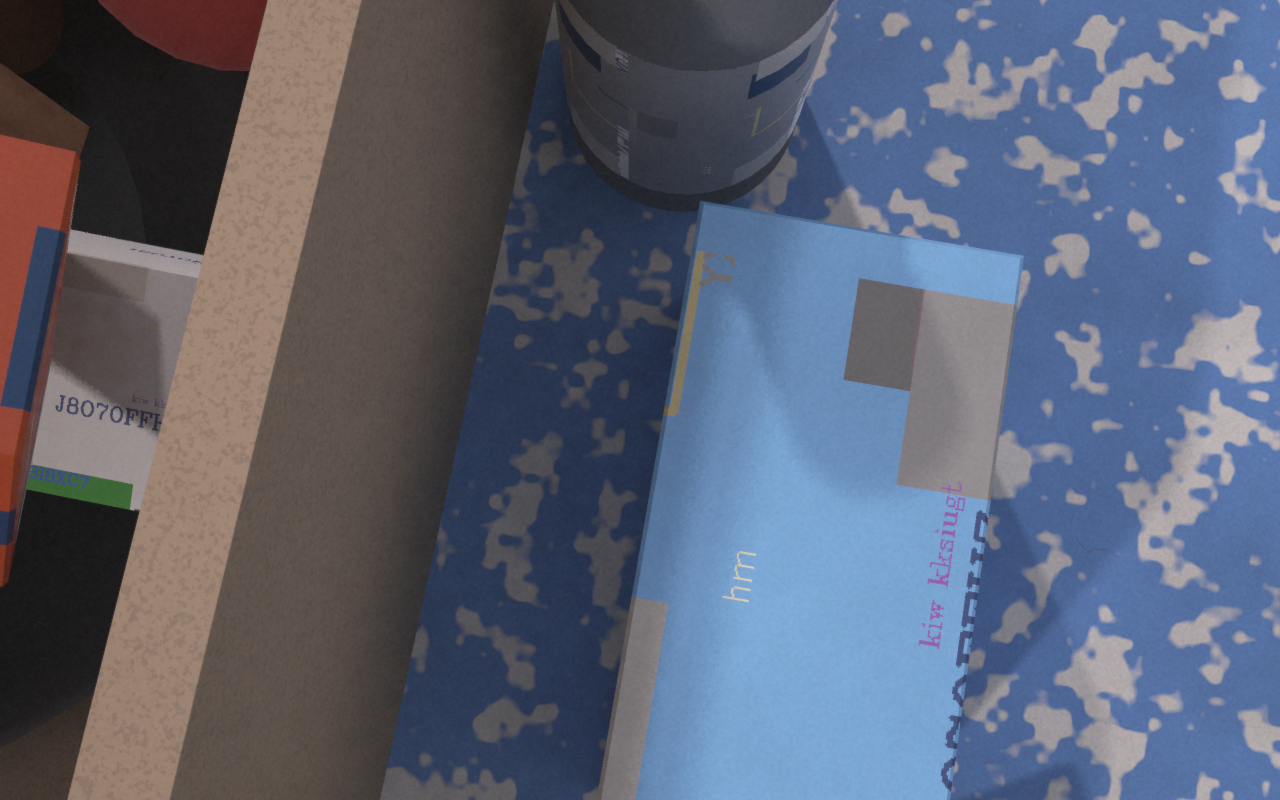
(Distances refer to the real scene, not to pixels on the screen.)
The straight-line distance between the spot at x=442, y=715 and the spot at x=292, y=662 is 124 millimeters.
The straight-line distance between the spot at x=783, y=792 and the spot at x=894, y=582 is 43 millimeters.
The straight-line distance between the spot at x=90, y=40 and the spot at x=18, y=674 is 153 millimeters.
